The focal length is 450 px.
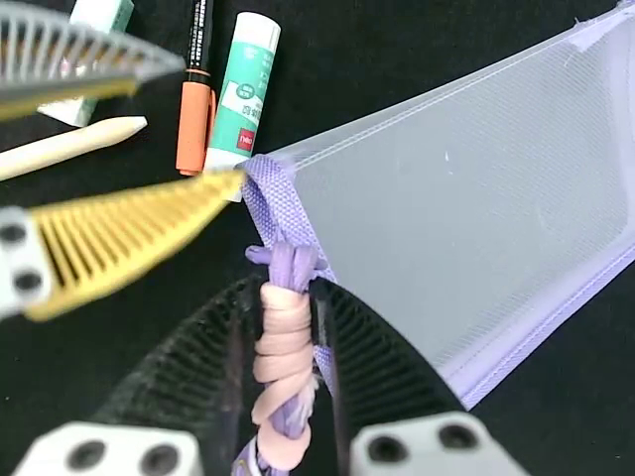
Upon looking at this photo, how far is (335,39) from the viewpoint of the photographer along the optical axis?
0.703ft

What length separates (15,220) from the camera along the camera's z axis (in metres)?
0.10

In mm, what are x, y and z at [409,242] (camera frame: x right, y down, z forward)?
(48, 5, 220)

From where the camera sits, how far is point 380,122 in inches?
8.64

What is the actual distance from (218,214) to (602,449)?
25.7 centimetres

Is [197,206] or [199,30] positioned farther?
[199,30]

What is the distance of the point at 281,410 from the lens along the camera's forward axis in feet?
0.38

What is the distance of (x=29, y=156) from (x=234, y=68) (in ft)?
0.32

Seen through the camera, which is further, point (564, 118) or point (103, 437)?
point (564, 118)

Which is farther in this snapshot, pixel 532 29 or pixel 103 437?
pixel 532 29

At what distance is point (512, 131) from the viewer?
22.9 cm

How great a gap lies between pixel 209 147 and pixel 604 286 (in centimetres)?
22.3

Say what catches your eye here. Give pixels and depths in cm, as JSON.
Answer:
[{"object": "pull strap", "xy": [283, 347], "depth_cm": 10.8}]

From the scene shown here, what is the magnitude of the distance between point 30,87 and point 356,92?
143 mm

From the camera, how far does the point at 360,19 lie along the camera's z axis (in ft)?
0.70

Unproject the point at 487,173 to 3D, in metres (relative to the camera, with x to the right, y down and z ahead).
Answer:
(0.088, -0.029, 0.225)

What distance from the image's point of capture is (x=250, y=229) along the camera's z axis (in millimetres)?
221

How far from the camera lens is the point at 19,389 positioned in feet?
0.71
